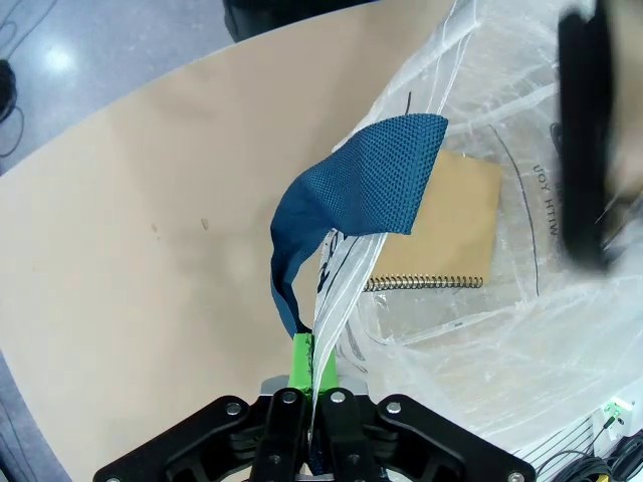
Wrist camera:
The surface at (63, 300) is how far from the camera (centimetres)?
Maybe 37.1 cm.

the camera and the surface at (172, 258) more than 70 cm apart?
No.

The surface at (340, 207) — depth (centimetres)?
Roughly 13.3 cm from the viewpoint.

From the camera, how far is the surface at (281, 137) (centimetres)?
I'd say 39.2 cm.

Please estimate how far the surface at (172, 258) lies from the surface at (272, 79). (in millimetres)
About 239 mm, straight-line.

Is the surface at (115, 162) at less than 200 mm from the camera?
No.

